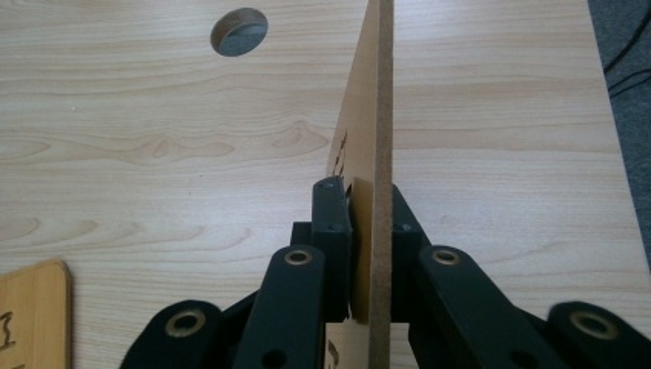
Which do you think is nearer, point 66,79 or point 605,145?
point 605,145

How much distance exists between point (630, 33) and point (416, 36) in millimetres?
1006

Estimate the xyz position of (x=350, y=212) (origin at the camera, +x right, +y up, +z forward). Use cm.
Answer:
(0.7, -0.8, 9.5)

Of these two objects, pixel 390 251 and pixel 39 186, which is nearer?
pixel 390 251

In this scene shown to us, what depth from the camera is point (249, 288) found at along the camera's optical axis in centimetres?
20.0

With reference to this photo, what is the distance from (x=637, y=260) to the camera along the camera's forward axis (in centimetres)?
16.7

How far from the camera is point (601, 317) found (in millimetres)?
57

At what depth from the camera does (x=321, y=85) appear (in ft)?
0.78

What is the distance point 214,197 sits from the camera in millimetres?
224

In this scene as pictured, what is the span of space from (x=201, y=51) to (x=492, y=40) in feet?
0.71

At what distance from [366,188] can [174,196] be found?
189 millimetres

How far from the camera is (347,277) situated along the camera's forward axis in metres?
0.08

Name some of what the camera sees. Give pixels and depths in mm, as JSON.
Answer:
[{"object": "board", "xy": [375, 116], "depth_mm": 78}]

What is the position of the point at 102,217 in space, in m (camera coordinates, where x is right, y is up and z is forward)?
(-0.159, -0.024, 0.236)

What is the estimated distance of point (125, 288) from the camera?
0.21m

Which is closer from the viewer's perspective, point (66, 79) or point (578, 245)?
point (578, 245)

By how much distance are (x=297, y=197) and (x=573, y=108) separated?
17.6cm

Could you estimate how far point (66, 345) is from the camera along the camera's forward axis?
0.20 metres
